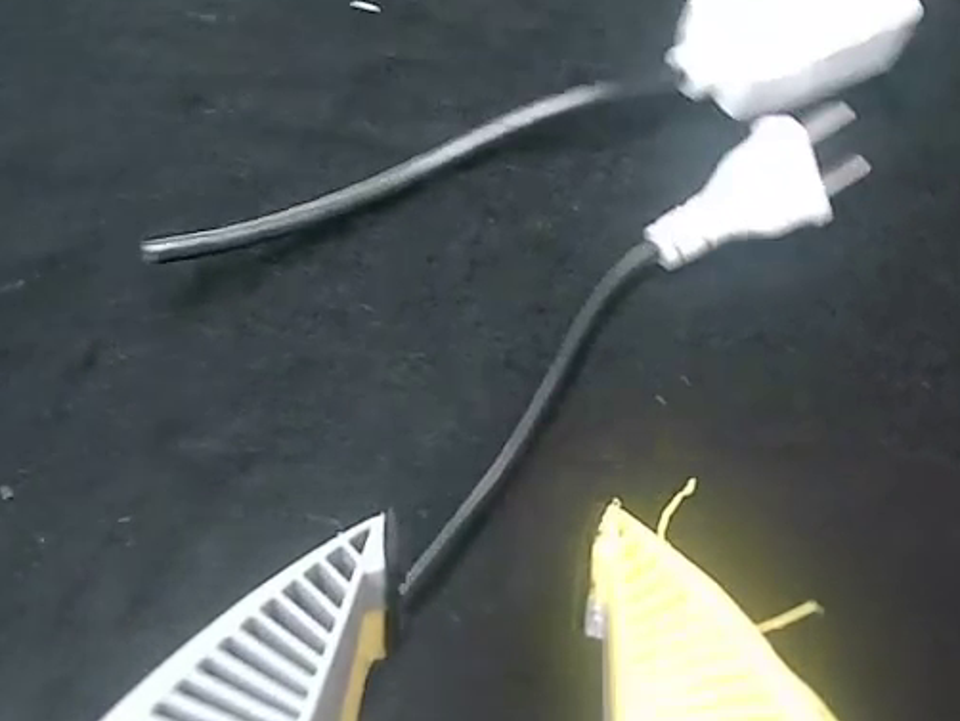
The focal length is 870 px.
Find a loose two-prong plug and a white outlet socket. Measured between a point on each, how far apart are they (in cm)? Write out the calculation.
Loose two-prong plug: pixel (756, 186), depth: about 18.7 cm
White outlet socket: pixel (790, 29), depth: about 19.7 cm
Gap in the image plane: about 3.9 cm
Depth gap = 19.7 - 18.7 = 1.0 cm
Total distance = sqrt(gap in the image plane^2 + depth gap^2) = sqrt(3.9^2 + 1.0^2) = 4.0 cm
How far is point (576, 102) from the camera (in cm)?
20.1
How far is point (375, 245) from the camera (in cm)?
19.0
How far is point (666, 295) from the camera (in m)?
0.19
